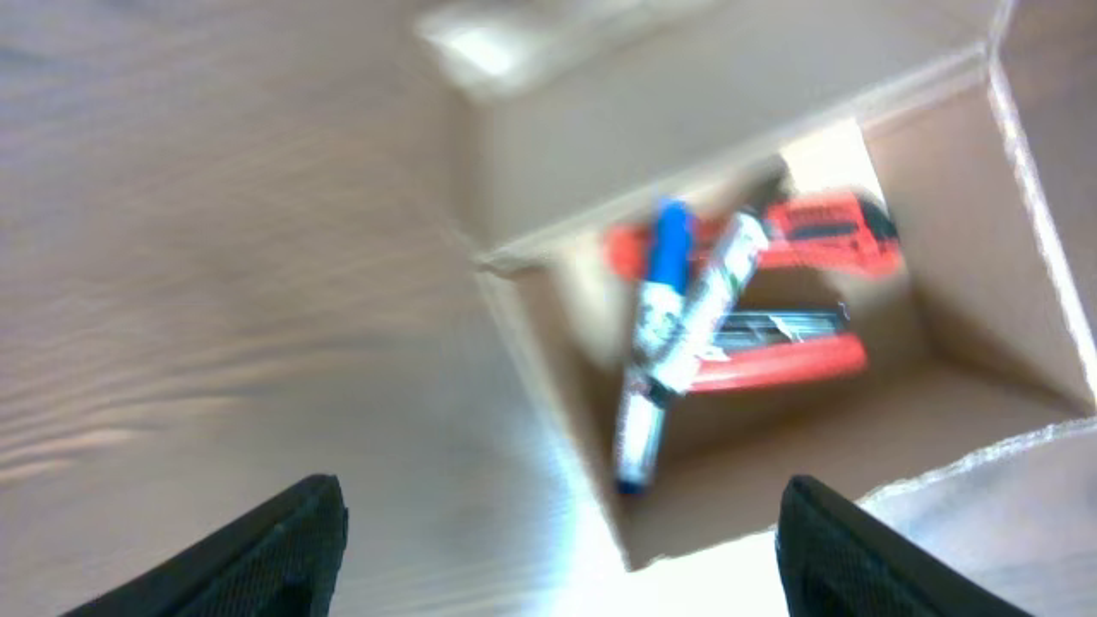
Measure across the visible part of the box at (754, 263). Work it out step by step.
Actual size ~ 19.5 cm
Opposite edges: (515, 347), (1024, 169)
Size in pixels = sqrt((1024 - 515)**2 + (347 - 169)**2) = 539 px
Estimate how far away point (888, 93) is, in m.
0.205
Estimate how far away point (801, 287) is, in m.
0.306
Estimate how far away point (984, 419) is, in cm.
23.4
